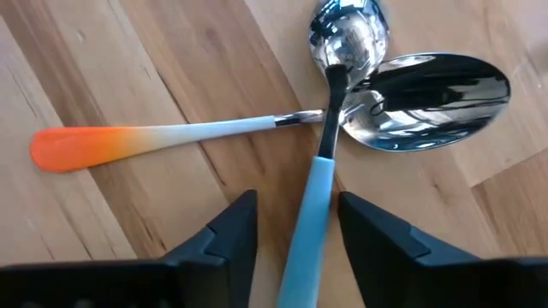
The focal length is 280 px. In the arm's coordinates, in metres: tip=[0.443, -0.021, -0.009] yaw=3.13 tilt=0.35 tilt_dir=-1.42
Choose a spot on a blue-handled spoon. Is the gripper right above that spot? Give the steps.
Blue-handled spoon: pixel (318, 192)
Where the gripper would land: (305, 201)
Offset right in the image ≈ 0.004 m
Offset up in the image ≈ 0.006 m
Image right, in the arm's axes = (cos(yaw), sin(yaw)) = (cos(3.13), sin(3.13)) = (-1.000, 0.012)
Image up, in the arm's axes = (-sin(yaw), cos(yaw)) = (-0.012, -1.000)
Move = offset right * image right + offset up * image up = 0.004 * (-1.000, 0.012) + 0.006 * (-0.012, -1.000) = (-0.004, -0.006) m
New position = tip + move = (0.443, -0.021) + (-0.004, -0.006) = (0.439, -0.027) m
Length of the move = sqrt((-0.004)^2 + (-0.006)^2) = 0.007 m
Lined up (within 0.02 m)? 0.007 < 0.02, so yes
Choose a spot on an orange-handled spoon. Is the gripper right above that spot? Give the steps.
Orange-handled spoon: pixel (163, 140)
Where the gripper would land: (305, 201)
Offset right in the image ≈ -0.053 m
Offset up in the image ≈ 0.023 m
Image right, in the arm's axes = (cos(yaw), sin(yaw)) = (cos(3.13), sin(3.13)) = (-1.000, 0.012)
Image up, in the arm's axes = (-sin(yaw), cos(yaw)) = (-0.012, -1.000)
Move = offset right * image right + offset up * image up = -0.053 * (-1.000, 0.012) + 0.023 * (-0.012, -1.000) = (0.053, -0.024) m
New position = tip + move = (0.443, -0.021) + (0.053, -0.024) = (0.496, -0.045) m
Length of the move = sqrt(0.053^2 + (-0.024)^2) = 0.058 m
Lined up (within 0.02 m)? 0.058 >= 0.02, so no
